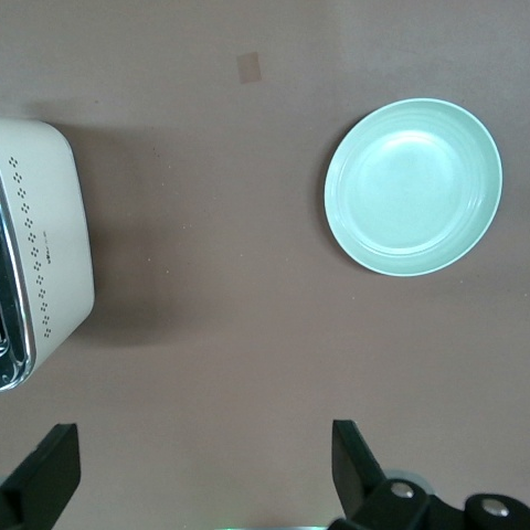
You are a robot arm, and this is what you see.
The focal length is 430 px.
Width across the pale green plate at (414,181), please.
197 mm
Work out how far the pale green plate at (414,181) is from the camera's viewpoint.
493 mm
